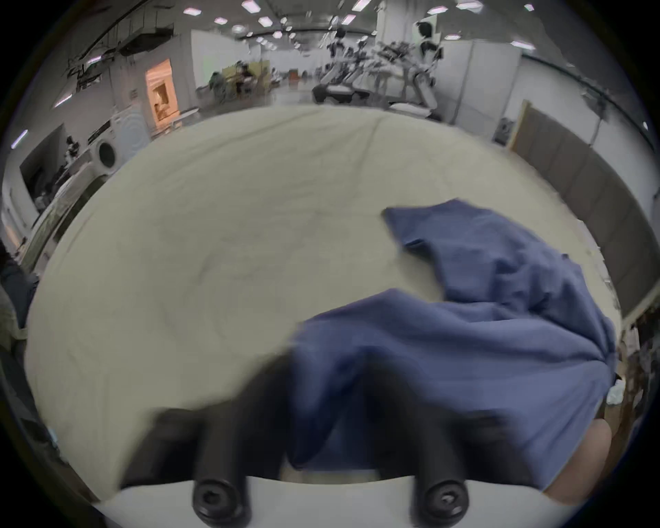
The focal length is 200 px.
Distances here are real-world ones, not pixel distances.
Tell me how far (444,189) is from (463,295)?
18.3 centimetres

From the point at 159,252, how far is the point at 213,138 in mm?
407

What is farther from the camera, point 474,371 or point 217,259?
point 217,259

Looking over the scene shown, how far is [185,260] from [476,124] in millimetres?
3435

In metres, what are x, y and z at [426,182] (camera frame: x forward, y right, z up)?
(0.249, 0.142, 0.121)

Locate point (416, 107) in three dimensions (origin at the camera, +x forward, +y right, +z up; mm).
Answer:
(1687, 1026, 1882)

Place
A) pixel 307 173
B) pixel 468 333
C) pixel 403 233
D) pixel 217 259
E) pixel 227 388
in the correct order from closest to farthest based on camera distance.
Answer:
pixel 227 388
pixel 468 333
pixel 217 259
pixel 403 233
pixel 307 173

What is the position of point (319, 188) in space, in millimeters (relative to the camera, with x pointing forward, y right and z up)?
(220, -12, 91)

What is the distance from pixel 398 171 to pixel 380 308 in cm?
22.1

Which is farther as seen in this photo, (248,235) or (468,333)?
(248,235)

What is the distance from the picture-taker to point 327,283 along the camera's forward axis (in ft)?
0.480

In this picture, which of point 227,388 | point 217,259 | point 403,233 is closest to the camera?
point 227,388

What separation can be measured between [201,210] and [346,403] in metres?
0.247

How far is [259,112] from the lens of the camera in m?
0.544

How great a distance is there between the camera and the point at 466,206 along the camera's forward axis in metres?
0.205

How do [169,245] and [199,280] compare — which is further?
[169,245]

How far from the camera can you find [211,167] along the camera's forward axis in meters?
0.264

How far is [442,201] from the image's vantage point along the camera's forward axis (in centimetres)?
22.4

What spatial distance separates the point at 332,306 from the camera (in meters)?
0.135

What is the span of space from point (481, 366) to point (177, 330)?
244mm

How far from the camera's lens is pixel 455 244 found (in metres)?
0.167

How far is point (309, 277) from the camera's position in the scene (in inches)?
5.85

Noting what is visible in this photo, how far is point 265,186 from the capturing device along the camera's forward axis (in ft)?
0.726
